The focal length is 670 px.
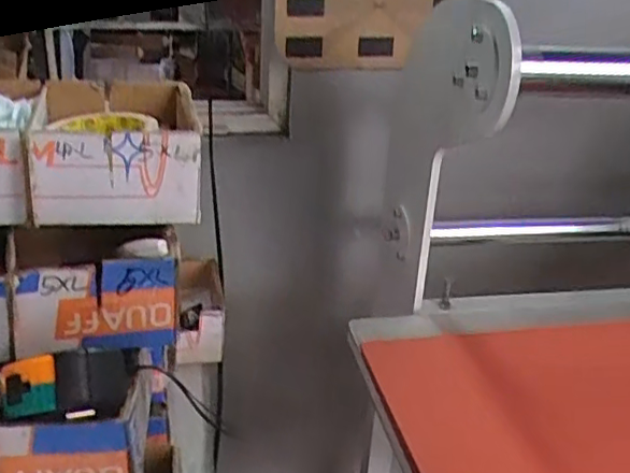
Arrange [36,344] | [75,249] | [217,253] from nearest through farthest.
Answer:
[36,344] → [75,249] → [217,253]

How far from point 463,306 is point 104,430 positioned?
2.587 feet

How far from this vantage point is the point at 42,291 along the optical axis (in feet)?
1.59

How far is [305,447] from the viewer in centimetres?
130.1

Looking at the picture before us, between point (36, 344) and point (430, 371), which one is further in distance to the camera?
point (430, 371)

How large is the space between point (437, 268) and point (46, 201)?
62.2 cm

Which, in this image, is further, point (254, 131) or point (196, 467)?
point (254, 131)

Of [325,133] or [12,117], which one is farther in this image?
[325,133]

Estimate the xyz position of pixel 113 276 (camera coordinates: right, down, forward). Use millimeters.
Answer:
(-150, 30, 500)

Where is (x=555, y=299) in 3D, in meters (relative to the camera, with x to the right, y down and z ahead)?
(0.408, 0.107, 1.143)

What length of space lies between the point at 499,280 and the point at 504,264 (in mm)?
56

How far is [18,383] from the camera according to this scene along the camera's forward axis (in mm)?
445

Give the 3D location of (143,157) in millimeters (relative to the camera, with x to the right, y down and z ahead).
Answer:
(-133, -61, 523)

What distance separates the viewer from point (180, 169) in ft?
1.76

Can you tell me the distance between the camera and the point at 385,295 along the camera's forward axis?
109.2 cm

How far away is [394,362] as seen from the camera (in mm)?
717

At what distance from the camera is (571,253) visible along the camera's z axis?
1142 millimetres

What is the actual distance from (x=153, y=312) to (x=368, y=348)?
285 mm

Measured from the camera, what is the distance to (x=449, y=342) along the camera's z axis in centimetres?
75.5

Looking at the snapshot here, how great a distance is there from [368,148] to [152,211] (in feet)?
1.96

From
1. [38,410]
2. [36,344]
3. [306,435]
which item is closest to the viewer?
[38,410]

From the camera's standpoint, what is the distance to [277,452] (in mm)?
1302

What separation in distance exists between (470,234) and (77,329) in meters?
0.60
